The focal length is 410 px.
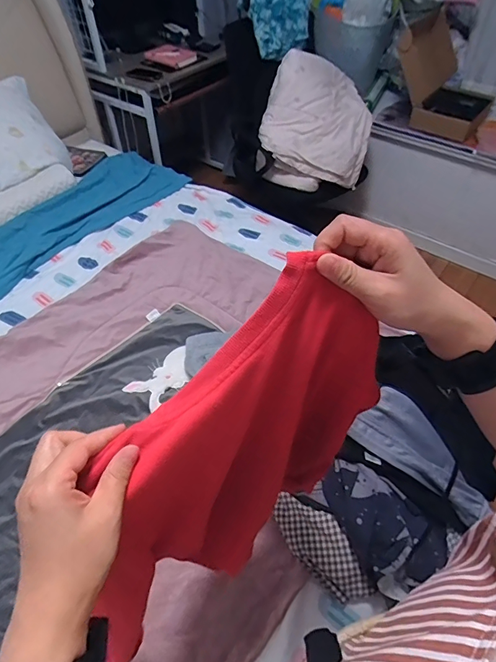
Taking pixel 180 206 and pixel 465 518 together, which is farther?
pixel 180 206

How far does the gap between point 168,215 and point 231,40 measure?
722 millimetres

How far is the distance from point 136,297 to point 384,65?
65.17 inches

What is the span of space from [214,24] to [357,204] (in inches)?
42.33

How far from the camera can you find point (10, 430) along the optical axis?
907mm

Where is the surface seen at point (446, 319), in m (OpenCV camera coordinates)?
(0.148, -0.009, 0.304)

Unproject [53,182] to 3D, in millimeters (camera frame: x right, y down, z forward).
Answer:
(-696, -532, 1462)

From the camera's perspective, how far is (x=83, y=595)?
0.255 meters

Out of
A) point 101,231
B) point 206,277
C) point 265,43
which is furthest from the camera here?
point 265,43

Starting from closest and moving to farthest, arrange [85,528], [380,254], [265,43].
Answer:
[85,528] < [380,254] < [265,43]

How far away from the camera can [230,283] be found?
1.230m

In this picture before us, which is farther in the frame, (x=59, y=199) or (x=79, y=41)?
(x=79, y=41)

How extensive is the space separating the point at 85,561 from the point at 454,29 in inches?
92.83

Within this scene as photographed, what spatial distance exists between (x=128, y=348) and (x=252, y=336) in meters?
0.802

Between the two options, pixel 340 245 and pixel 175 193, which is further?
pixel 175 193

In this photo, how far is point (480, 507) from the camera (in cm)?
82.5

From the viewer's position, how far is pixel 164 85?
1711mm

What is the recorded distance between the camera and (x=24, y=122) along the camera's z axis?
1.468 m

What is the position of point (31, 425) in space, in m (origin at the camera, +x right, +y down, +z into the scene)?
(-0.484, 0.210, 0.914)

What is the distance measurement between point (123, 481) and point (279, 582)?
1.897ft

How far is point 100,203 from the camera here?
1.439 meters

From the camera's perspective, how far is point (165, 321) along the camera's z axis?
3.653 feet

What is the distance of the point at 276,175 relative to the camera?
1713mm
